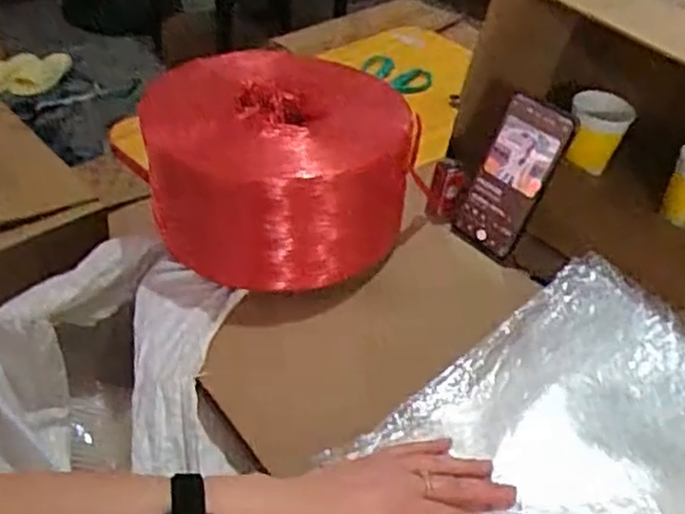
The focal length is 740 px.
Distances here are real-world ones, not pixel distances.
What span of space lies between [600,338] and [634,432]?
0.087 m

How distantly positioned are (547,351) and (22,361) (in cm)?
50.1

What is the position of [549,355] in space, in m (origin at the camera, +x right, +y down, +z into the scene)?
(0.178, 0.085, 0.642)

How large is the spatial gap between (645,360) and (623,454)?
0.326 feet

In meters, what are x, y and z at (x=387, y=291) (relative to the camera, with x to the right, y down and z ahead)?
(0.044, 0.034, 0.732)

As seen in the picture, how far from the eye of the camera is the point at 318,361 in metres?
0.678

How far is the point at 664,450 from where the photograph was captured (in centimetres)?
60.2

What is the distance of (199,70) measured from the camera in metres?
0.756

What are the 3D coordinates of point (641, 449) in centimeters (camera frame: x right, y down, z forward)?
(24.0, 15.5, 59.9)

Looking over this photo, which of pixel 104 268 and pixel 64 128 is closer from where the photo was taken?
pixel 104 268

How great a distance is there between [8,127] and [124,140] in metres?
0.356

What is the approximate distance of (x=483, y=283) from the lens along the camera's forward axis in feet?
2.386

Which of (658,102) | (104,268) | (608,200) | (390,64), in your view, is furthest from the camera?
(390,64)

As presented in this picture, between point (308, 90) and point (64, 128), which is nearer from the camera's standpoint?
point (308, 90)

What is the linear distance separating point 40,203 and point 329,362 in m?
0.563

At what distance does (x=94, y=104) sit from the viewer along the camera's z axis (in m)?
2.136

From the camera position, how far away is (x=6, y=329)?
0.731 metres

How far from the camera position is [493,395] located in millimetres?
615

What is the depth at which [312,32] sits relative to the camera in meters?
1.533

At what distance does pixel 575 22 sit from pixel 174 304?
48.4 centimetres

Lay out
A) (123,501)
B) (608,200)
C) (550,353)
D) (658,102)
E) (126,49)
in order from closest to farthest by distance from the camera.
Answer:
(123,501) → (550,353) → (658,102) → (608,200) → (126,49)

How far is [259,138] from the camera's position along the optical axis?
2.215ft

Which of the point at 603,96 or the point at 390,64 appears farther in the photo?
the point at 390,64
